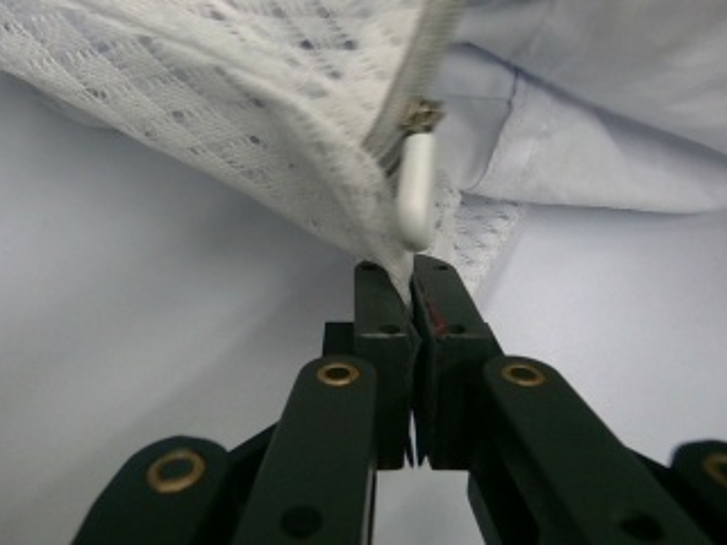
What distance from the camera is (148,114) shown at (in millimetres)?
85

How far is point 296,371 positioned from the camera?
0.128 meters

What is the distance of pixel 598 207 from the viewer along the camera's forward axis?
15.8cm

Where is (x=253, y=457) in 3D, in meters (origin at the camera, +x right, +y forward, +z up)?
(-0.015, 0.064, -0.024)

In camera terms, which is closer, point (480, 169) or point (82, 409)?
point (82, 409)

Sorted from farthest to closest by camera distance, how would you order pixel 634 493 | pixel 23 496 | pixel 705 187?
pixel 705 187
pixel 23 496
pixel 634 493

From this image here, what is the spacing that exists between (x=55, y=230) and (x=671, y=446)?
0.177 meters

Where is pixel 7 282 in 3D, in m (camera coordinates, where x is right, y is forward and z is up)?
(-0.092, 0.124, -0.003)

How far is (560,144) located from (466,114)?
0.031 m

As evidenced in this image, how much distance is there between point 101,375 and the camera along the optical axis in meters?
0.120

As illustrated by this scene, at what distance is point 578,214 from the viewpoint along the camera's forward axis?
0.513ft

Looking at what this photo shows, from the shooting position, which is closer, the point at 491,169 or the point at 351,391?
the point at 351,391

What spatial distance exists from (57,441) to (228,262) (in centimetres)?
5.9

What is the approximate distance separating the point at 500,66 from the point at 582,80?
0.98 inches

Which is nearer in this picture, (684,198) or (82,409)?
(82,409)

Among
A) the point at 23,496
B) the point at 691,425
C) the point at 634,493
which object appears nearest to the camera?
the point at 634,493

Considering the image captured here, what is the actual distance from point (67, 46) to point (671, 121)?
0.163m

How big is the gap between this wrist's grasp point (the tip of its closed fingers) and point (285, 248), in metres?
0.041

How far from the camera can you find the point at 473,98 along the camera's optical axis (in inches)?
5.99

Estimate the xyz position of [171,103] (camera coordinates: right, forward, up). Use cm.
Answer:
(-3.3, 8.4, 2.9)

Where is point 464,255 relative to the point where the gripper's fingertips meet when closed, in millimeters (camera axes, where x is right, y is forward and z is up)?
(21, 25, 12)

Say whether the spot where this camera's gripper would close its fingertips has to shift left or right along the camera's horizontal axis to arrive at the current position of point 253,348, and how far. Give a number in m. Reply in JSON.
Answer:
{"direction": "left", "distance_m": 0.036}

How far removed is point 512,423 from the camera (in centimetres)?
6.0

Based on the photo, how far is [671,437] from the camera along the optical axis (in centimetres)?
13.6

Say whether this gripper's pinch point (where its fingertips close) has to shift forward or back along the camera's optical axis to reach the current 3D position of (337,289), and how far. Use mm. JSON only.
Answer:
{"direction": "forward", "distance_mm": 24}

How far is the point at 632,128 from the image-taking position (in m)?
0.160

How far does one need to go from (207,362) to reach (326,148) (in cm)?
7.1
